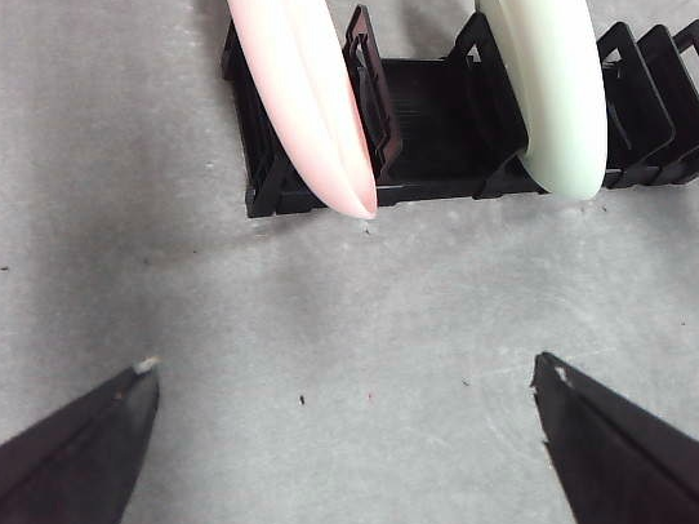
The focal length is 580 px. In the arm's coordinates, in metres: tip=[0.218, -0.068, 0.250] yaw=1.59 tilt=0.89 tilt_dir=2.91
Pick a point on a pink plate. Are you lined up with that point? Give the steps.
Pink plate: pixel (298, 65)
Going straight down, the gripper lands at: (225, 481)
Error right in the image ~ -0.002 m
Error up in the image ~ 0.147 m
Image right, in the arm's axes = (cos(yaw), sin(yaw)) = (cos(1.59), sin(1.59)) = (-0.019, 1.000)
Image up, in the arm's axes = (-sin(yaw), cos(yaw)) = (-1.000, -0.019)
Move = error right * image right + error up * image up = -0.002 * (-0.019, 1.000) + 0.147 * (-1.000, -0.019) = (-0.147, -0.005) m
Target = tip + move = (0.218, -0.068) + (-0.147, -0.005) = (0.071, -0.073) m
Distance to move = sqrt((-0.147)**2 + (-0.005)**2) = 0.147 m
Lined up (within 0.02 m)? 0.147 >= 0.02, so no
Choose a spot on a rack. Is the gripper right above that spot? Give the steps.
Rack: pixel (443, 115)
Going straight down, the gripper lands at: (225, 481)
Error right in the image ~ 0.139 m
Error up in the image ~ 0.262 m
Image right, in the arm's axes = (cos(yaw), sin(yaw)) = (cos(1.59), sin(1.59)) = (-0.019, 1.000)
Image up, in the arm's axes = (-sin(yaw), cos(yaw)) = (-1.000, -0.019)
Move = error right * image right + error up * image up = 0.139 * (-0.019, 1.000) + 0.262 * (-1.000, -0.019) = (-0.265, 0.134) m
Target = tip + move = (0.218, -0.068) + (-0.265, 0.134) = (-0.047, 0.066) m
Distance to move = sqrt((-0.265)**2 + 0.134**2) = 0.297 m
Lined up (within 0.02 m)? 0.297 >= 0.02, so no
